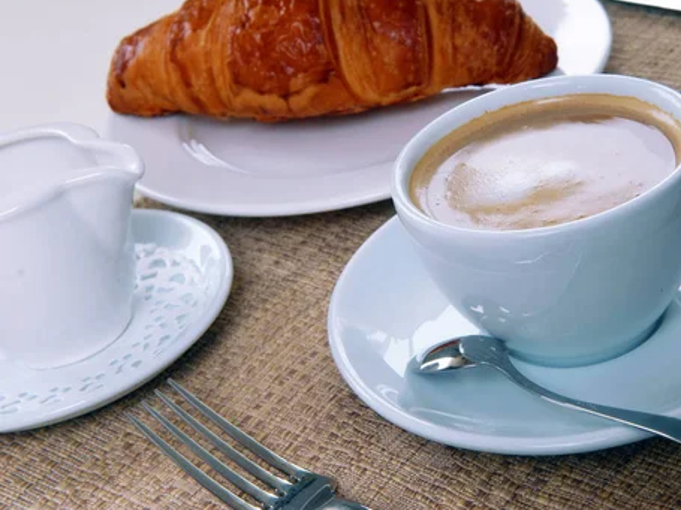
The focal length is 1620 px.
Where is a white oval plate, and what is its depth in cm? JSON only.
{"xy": [339, 141], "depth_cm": 65.7}
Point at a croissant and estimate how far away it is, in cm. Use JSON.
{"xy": [322, 41], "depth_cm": 65.4}
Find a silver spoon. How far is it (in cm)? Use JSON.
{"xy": [636, 419], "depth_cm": 42.7}
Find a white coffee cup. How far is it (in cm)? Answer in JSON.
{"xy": [584, 255], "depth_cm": 43.5}
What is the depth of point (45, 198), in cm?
50.0
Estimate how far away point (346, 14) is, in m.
0.655
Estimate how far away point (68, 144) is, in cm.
54.5
